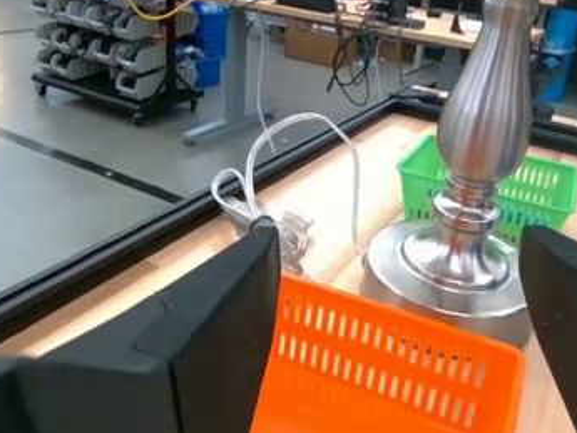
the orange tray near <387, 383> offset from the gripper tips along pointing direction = 5.5 inches.
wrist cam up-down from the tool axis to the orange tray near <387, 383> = 6.3 inches down.
